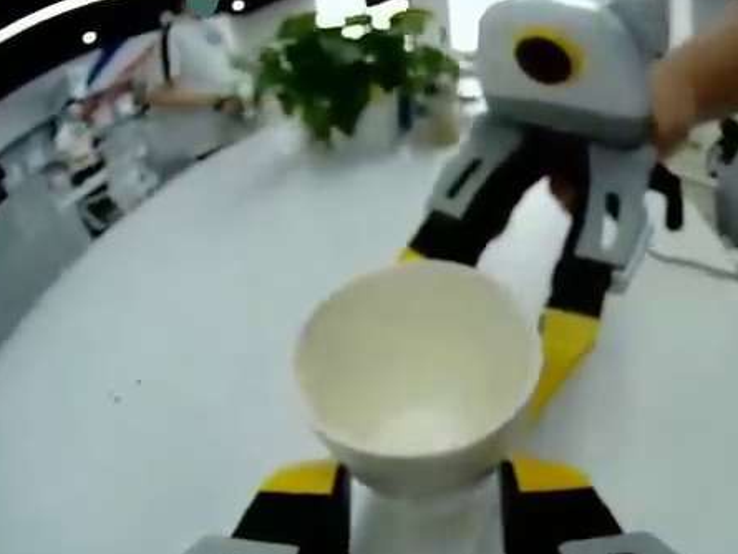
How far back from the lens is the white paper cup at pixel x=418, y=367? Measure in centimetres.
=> 11.7 cm
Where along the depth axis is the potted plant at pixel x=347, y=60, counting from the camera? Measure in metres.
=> 0.473 m
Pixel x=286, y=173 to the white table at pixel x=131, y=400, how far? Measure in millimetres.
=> 503 mm
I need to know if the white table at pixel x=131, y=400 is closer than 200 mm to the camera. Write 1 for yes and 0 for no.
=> 0
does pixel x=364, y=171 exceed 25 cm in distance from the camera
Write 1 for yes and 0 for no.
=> 1
